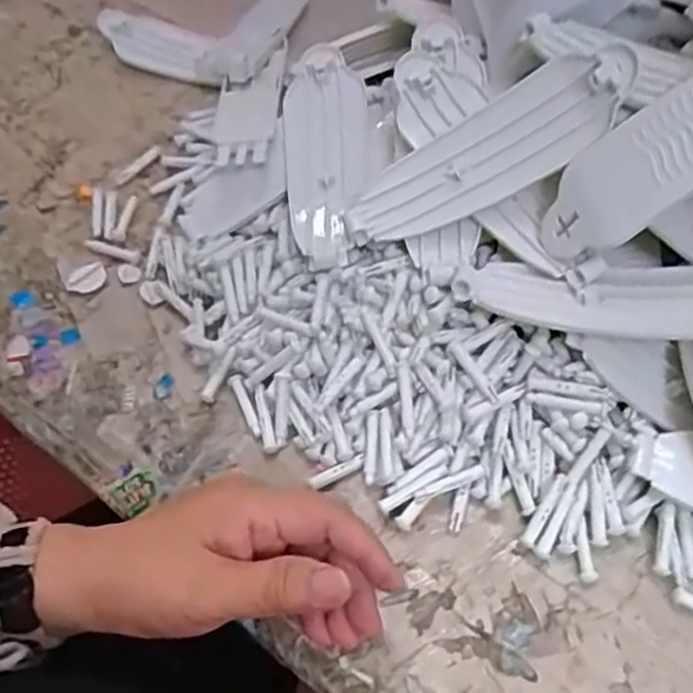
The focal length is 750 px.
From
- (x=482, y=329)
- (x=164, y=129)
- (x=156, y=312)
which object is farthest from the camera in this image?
(x=164, y=129)

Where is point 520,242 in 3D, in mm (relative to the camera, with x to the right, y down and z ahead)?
(93, -55, 401)

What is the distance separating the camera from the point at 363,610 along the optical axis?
1.056 feet

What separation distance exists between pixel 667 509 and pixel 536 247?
0.148m

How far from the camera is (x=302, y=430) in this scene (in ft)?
1.289

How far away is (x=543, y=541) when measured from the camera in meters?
0.350

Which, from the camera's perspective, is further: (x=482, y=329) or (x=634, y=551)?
(x=482, y=329)

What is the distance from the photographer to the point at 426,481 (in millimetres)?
370

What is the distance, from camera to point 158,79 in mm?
620

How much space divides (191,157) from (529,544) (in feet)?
1.188

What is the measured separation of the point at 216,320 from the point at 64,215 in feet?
0.518

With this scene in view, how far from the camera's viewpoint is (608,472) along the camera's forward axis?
1.183ft

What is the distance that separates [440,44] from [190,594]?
0.344 metres

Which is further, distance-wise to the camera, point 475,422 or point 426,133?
point 426,133

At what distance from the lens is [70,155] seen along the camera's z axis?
0.560 m

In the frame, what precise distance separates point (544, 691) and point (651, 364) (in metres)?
0.174

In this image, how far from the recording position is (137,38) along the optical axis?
640mm

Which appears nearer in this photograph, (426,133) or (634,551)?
(634,551)

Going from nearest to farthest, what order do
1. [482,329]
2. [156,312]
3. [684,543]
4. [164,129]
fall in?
[684,543] → [482,329] → [156,312] → [164,129]

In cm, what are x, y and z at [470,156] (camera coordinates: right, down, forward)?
(6.7, -10.2, 41.0)

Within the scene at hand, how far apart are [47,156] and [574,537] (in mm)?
451

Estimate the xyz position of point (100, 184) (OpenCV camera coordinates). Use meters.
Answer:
(-0.172, -0.112, 0.536)

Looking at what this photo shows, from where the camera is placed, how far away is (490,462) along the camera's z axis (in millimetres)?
367
